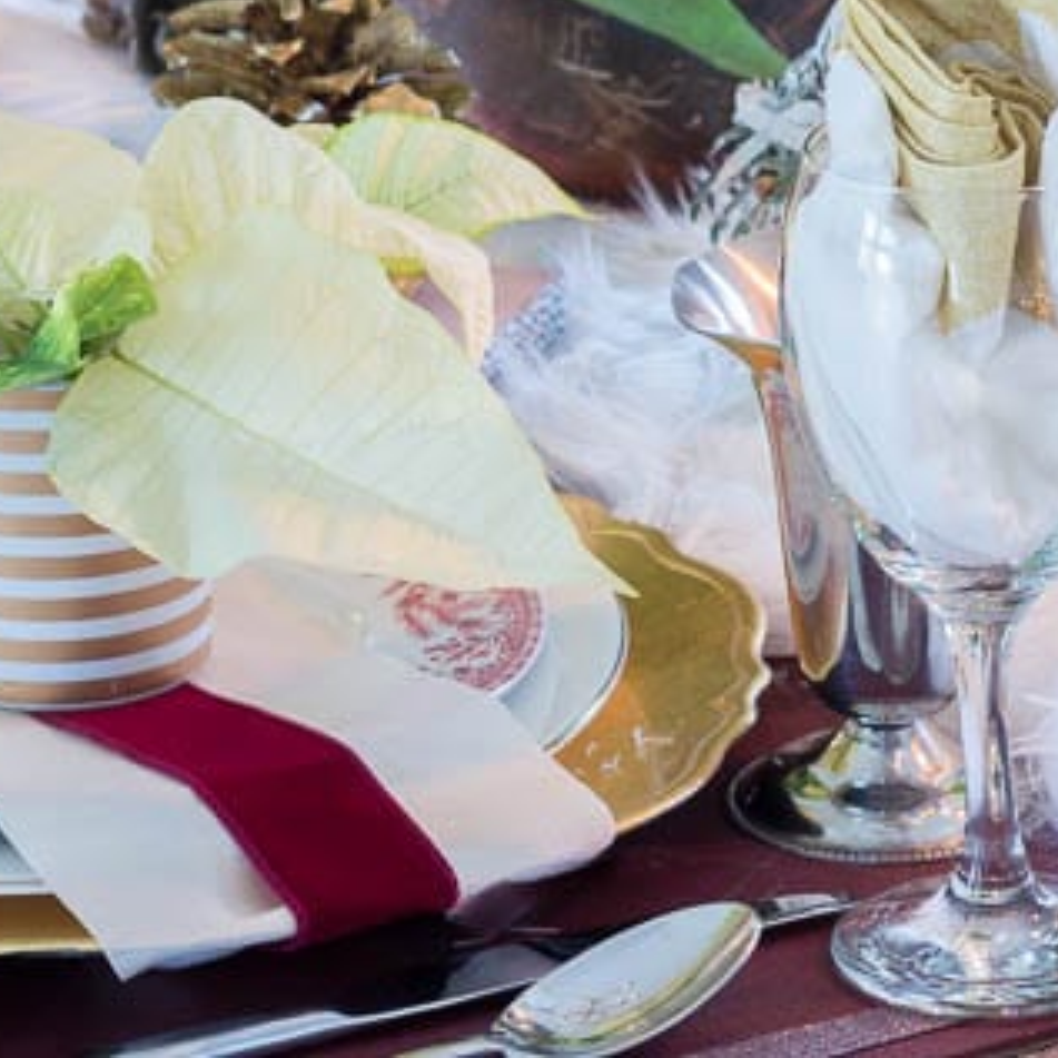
Let me check the distance from the wine glass at <982, 508> to the white folded napkin at <85, 785>. Answer in meters.
=> 0.22 m
